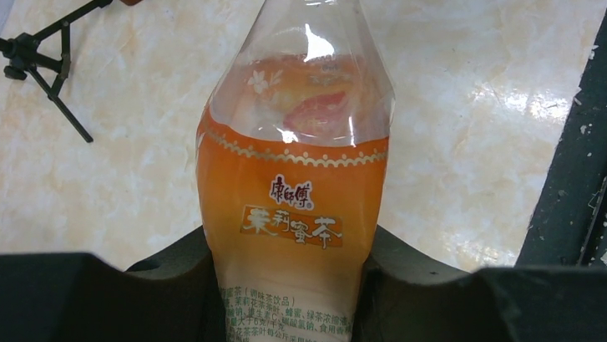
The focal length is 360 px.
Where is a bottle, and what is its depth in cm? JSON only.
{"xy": [293, 133], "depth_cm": 8.0}
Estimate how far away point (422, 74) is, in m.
0.309
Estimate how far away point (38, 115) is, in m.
0.472
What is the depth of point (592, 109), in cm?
26.6
